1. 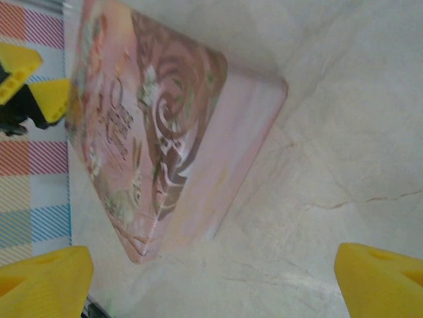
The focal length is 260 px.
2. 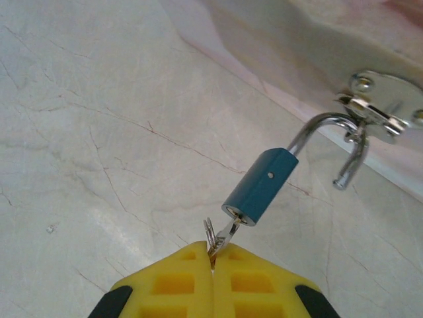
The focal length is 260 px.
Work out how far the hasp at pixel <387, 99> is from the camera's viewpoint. About 7.3 centimetres from the camera.
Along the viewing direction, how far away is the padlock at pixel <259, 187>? Estimated at 8.1 centimetres.
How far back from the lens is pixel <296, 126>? 14.2 centimetres.
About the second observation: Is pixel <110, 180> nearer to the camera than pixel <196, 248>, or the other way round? Pretty sure it's pixel <196, 248>.
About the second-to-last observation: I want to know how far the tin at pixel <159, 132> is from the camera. Approximately 17.7 centimetres.
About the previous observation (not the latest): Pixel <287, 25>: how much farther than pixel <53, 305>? by 12.4 centimetres
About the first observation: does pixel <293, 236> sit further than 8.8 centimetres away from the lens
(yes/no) Yes
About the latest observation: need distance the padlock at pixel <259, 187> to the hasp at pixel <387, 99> Just about 4.3 centimetres.
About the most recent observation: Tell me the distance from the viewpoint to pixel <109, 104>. Roughly 17.0 centimetres from the viewpoint.
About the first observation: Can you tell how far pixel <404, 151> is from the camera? Close to 14.6 centimetres.
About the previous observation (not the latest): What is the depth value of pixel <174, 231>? Roughly 21.1 centimetres.
